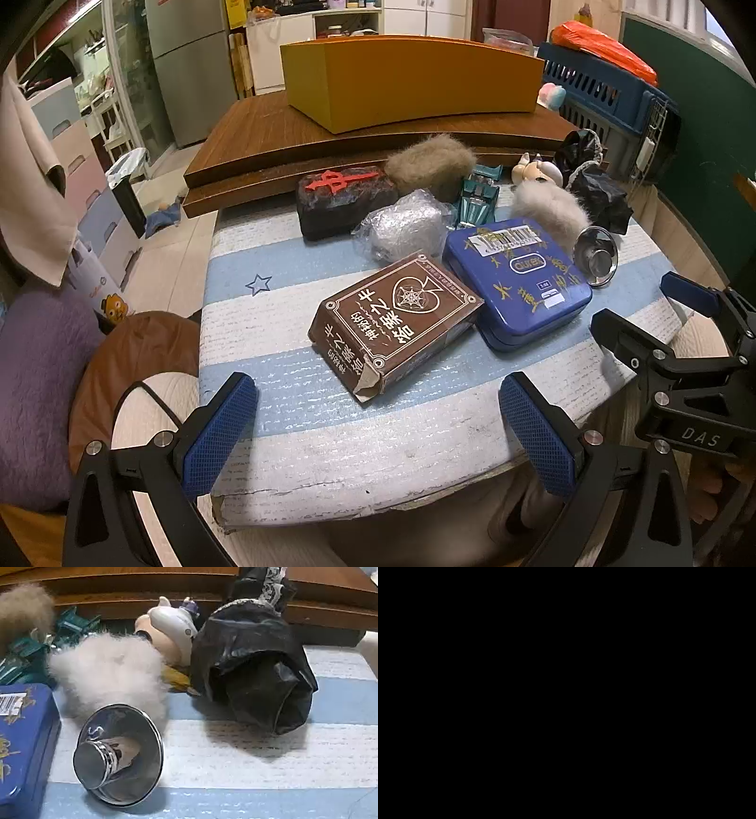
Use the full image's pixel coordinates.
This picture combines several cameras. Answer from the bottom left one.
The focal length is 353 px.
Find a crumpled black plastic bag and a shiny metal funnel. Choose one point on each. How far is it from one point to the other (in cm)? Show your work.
Crumpled black plastic bag: pixel (256, 671), depth ≈ 12.9 cm
Shiny metal funnel: pixel (119, 757), depth ≈ 11.8 cm
Difference across the image ≈ 5.8 cm
Depth difference = 12.9 - 11.8 = 1.1 cm
Straight-line distance = √(difference across the image² + depth difference²) = √(5.8² + 1.1²) = 5.9 cm
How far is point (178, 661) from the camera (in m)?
0.170
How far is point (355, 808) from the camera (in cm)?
12.5
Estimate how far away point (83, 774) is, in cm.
11.7
